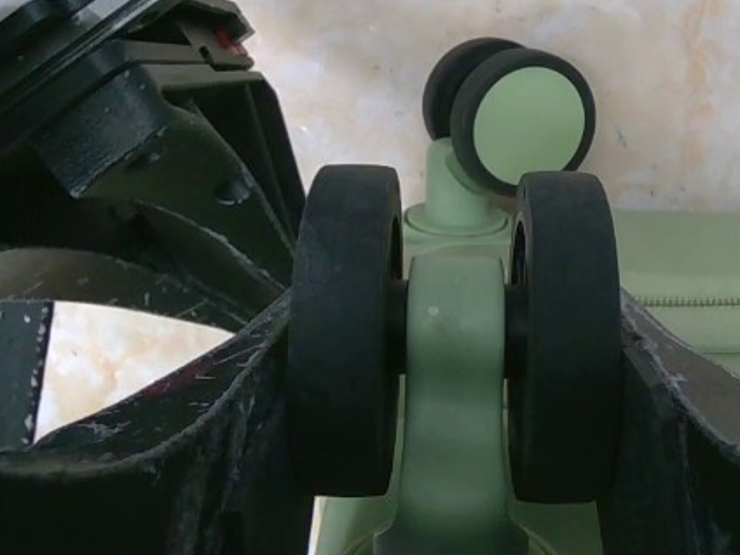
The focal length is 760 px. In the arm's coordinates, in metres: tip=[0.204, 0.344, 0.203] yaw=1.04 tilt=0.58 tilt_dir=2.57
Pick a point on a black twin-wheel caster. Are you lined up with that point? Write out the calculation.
Black twin-wheel caster: pixel (344, 360)
Spot straight below the gripper: (462, 292)
Gap right in the image ≈ -0.016 m
Gap up in the image ≈ 0.011 m, ignoring height (the point only appears below the landing spot because of the viewpoint)
Image right, in the arm's axes = (cos(yaw), sin(yaw)) = (cos(1.04), sin(1.04)) = (0.506, 0.862)
Image up, in the arm's axes = (-sin(yaw), cos(yaw)) = (-0.862, 0.506)
Move = gap right × image right + gap up × image up = -0.016 × (0.506, 0.862) + 0.011 × (-0.862, 0.506) = (-0.018, -0.008) m
Goal = tip + move = (0.204, 0.344) + (-0.018, -0.008) = (0.186, 0.336) m
Distance to move = √((-0.018)² + (-0.008)²) = 0.01970 m
Lined up (within 0.02 m)? 0.01970 < 0.02, so yes
